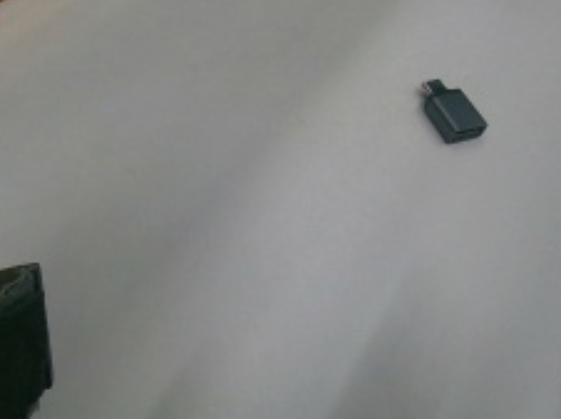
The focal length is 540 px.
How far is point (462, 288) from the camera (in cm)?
15.4
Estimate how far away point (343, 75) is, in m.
0.199
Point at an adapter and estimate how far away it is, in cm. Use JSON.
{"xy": [455, 117], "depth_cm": 18.2}
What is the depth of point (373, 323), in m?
0.145
